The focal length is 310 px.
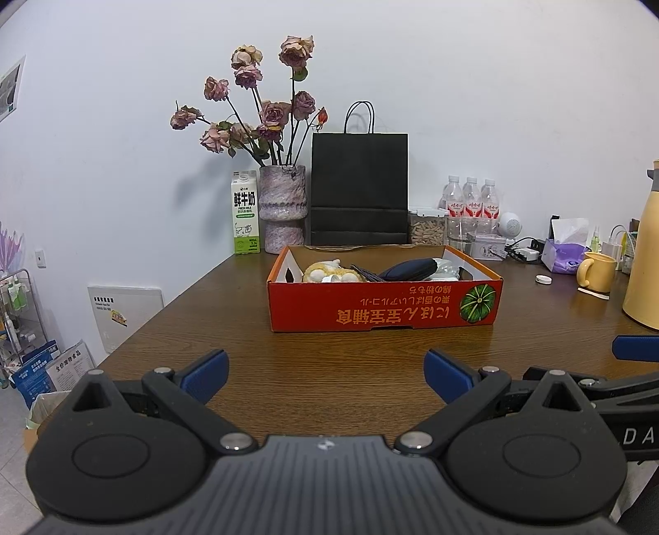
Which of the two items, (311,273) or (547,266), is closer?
(311,273)

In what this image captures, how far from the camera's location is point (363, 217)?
793 millimetres

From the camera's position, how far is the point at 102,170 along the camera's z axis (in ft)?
2.947

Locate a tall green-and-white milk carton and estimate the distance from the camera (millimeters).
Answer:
[245, 214], 824 millimeters

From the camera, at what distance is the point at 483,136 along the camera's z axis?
796 mm

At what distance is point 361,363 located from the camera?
340mm

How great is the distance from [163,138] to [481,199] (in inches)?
41.19

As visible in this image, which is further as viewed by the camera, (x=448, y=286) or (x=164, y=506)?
(x=448, y=286)

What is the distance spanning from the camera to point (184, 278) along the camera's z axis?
1002mm

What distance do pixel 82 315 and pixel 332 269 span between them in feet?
4.300

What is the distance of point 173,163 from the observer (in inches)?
34.85

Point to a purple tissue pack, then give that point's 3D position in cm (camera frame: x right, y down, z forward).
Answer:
(564,257), at (63.4, -4.9, 64.2)

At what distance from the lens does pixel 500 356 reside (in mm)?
331

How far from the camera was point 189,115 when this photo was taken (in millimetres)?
657

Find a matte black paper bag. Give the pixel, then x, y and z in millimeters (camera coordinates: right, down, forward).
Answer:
[359, 189], at (84, -224, 775)

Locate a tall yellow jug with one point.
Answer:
[642, 255]

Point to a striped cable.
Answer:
(366, 273)

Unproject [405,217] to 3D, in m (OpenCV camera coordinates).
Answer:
(0.204, -0.151, 0.780)

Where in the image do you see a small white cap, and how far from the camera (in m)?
(543,279), 0.582 m

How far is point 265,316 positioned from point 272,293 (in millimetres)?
88

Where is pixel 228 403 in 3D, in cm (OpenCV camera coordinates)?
(-9.6, 12.4, 26.9)

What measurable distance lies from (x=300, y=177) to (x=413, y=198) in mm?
342

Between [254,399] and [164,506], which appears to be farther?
[254,399]
